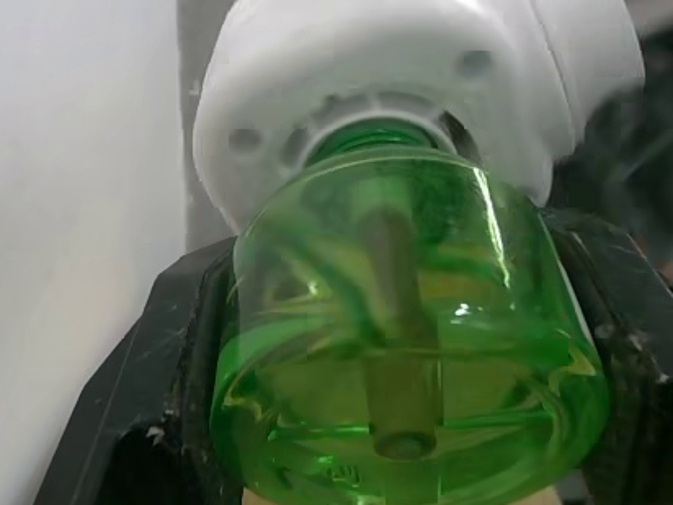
The vector from the surface at (155,458) to the surface at (350,10) has a length of 6.1 cm.
Measured point to point, the surface at (484,71) and the surface at (474,103) are 0.5 cm apart.
Out of the surface at (474,103) and the surface at (517,355), the one further from the camera is the surface at (474,103).
A string stretched from the surface at (283,59) to the surface at (250,152) would measure 1.5 cm.
By my estimate, the surface at (350,10) is 8.6 cm from the camera.
When the surface at (250,152) and the surface at (155,458) are compared by camera distance, the farther is the surface at (250,152).
